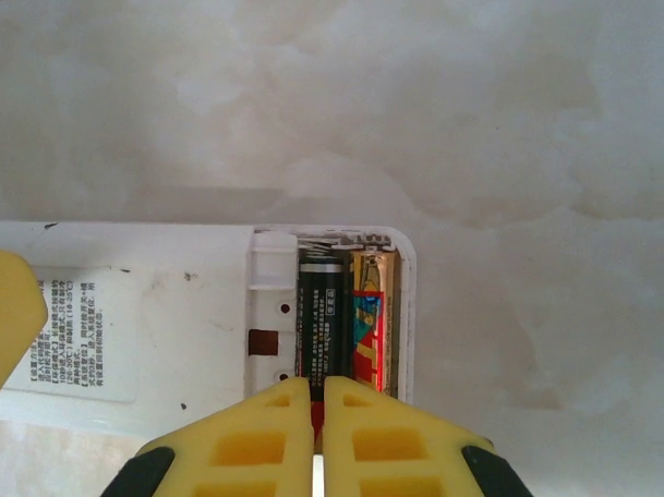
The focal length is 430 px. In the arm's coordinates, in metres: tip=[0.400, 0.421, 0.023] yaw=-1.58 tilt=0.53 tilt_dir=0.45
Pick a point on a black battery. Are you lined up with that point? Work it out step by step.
Black battery: pixel (321, 273)
Where the gripper would land: (332, 382)
Offset right in the image ≈ 0.001 m
Offset up in the image ≈ 0.028 m
Image right, in the arm's axes = (cos(yaw), sin(yaw)) = (cos(-1.58), sin(-1.58)) = (-0.009, -1.000)
Image up, in the arm's axes = (-sin(yaw), cos(yaw)) = (1.000, -0.009)
Move = offset right × image right + offset up × image up = 0.001 × (-0.009, -1.000) + 0.028 × (1.000, -0.009) = (0.028, -0.001) m
Goal = tip + move = (0.400, 0.421) + (0.028, -0.001) = (0.428, 0.420) m
Distance to move = √(0.028² + (-0.001)²) = 0.028 m
Lined up (within 0.02 m)? 0.028 ≥ 0.02, so no
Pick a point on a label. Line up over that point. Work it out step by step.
Label: pixel (81, 355)
Where the gripper would land: (332, 382)
Offset right in the image ≈ -0.058 m
Offset up in the image ≈ 0.007 m
Image right, in the arm's axes = (cos(yaw), sin(yaw)) = (cos(-1.58), sin(-1.58)) = (-0.009, -1.000)
Image up, in the arm's axes = (-sin(yaw), cos(yaw)) = (1.000, -0.009)
Move = offset right × image right + offset up × image up = -0.058 × (-0.009, -1.000) + 0.007 × (1.000, -0.009) = (0.008, 0.058) m
Goal = tip + move = (0.400, 0.421) + (0.008, 0.058) = (0.408, 0.479) m
Distance to move = √(0.008² + 0.058²) = 0.059 m
Already lined up (within 0.02 m)? 0.059 ≥ 0.02, so no
